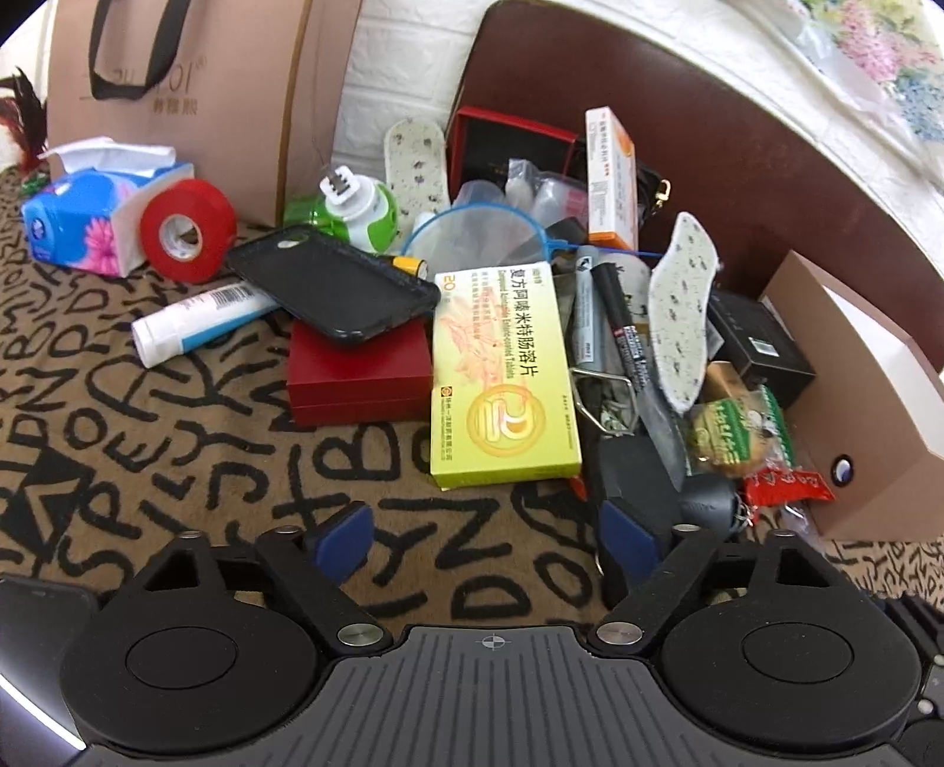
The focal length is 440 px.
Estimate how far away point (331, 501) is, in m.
0.187
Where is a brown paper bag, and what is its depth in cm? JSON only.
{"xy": [176, 95], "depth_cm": 21.5}
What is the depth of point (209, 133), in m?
0.245
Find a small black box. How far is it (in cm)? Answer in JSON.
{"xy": [761, 348], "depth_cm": 29.6}
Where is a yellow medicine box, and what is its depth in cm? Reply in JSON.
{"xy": [502, 377], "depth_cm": 21.0}
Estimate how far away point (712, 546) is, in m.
0.089
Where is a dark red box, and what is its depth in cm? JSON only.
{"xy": [360, 380], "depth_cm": 19.7}
